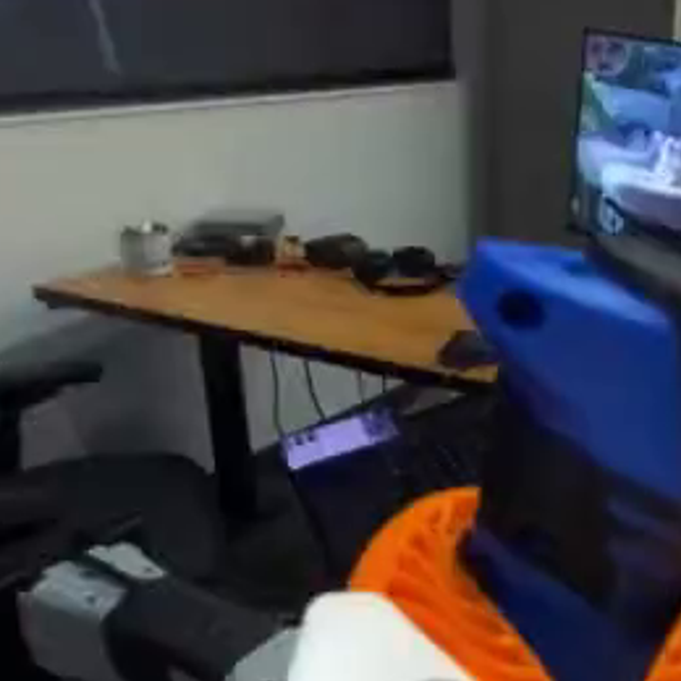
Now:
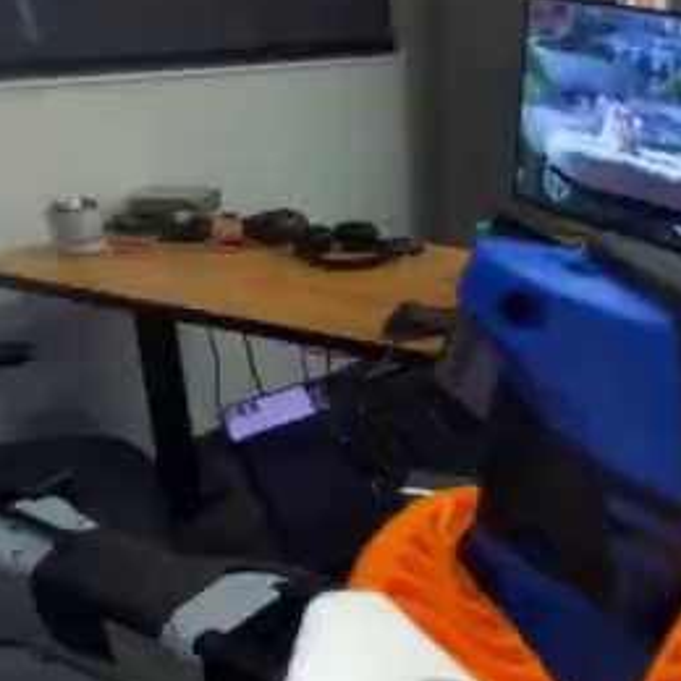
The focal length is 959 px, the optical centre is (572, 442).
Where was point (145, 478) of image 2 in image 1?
[204, 493]
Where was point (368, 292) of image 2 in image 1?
[425, 318]
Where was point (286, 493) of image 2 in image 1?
[340, 526]
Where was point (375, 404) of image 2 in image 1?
[429, 437]
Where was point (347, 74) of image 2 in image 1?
[406, 103]
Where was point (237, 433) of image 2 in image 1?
[293, 463]
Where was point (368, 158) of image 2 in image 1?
[426, 181]
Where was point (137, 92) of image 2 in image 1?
[207, 120]
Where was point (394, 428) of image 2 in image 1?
[445, 462]
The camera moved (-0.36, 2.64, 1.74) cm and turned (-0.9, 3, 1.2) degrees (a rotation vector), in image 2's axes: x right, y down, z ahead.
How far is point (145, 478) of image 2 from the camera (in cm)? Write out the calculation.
Same point in image 1: (204, 493)
Lens distortion: small
Corrected for the turn = (204, 493) rotated by (0.9, -3, -1.2) degrees = (147, 487)
Shift in y = 487 - 478 = 9 px, too small to triangulate
Estimated depth ≈ 187.0 cm
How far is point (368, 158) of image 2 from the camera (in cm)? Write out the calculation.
Same point in image 1: (426, 181)
Lens distortion: small
Corrected for the turn = (426, 181) rotated by (0.9, -3, -1.2) degrees = (368, 166)
Shift in y = 166 - 158 = 8 px, too small to triangulate
Estimated depth ≈ 331.6 cm
